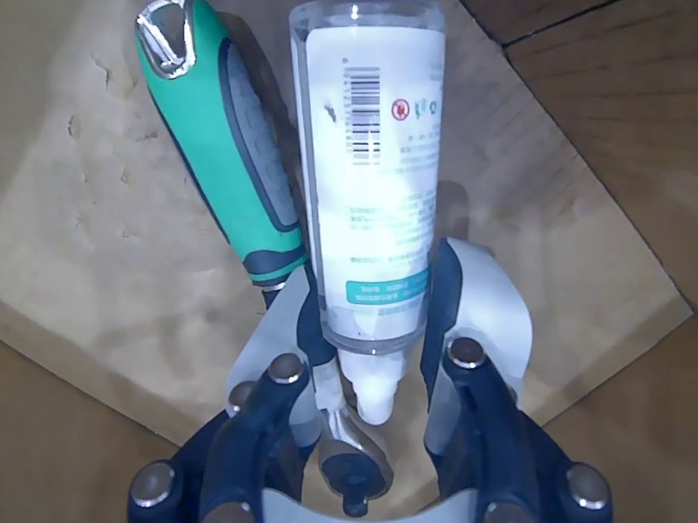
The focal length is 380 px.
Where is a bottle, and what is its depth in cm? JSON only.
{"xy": [369, 61], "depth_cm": 9.1}
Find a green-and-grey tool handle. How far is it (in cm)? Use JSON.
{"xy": [197, 79], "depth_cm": 10.2}
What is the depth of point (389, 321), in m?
0.11
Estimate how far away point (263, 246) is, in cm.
12.6
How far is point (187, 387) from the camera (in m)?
0.17
